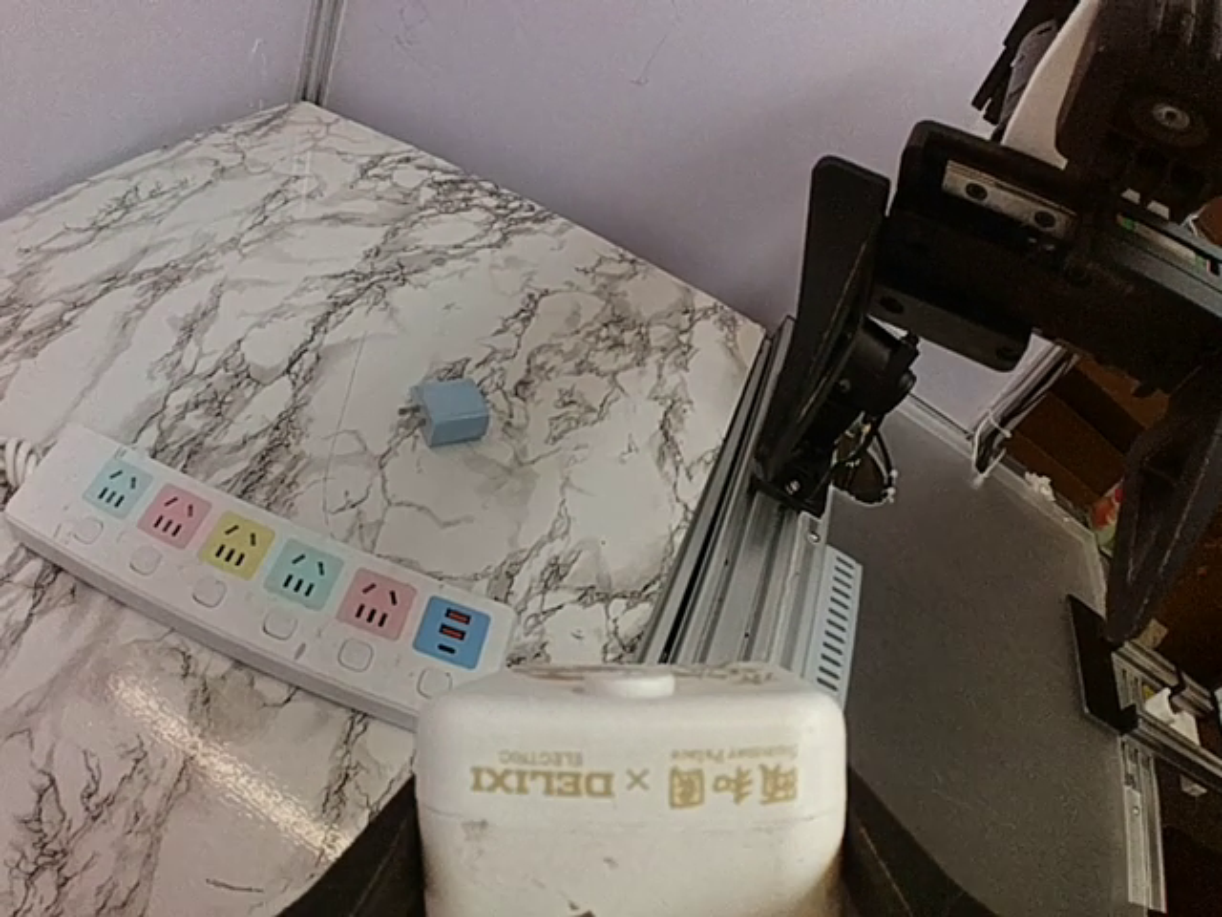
**Set the gripper width for the small blue cube at pixel (453, 409): how wide is it (cm)?**
5

**Please compare the small blue cube at pixel (453, 409) and the plug at pixel (631, 784) and say which is nearer to the camera.**
plug

